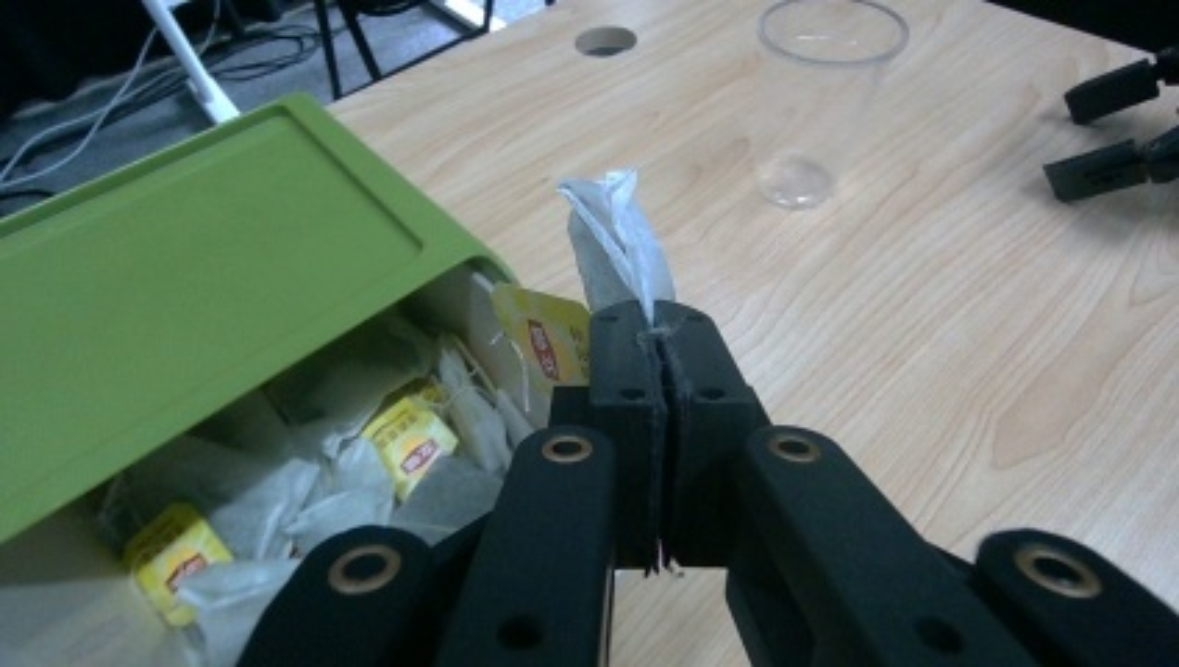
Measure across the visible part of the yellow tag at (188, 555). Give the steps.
Physical size ≈ 2.8 cm
Edge pixels: (144, 594), (213, 534)
Size in pixels = √((213 - 144)² + (594 - 534)²) = 91 px
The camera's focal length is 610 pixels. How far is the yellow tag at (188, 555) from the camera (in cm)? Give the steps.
Distance = focal length × physical size / size in pixels = 610 × 2.8 / 91 = 18.8 cm
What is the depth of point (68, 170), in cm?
154.4
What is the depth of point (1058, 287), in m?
0.304
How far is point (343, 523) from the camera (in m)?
0.194
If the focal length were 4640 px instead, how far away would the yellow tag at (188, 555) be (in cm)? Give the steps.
Distance = focal length × physical size / size in pixels = 4640 × 2.8 / 91 = 142.8 cm
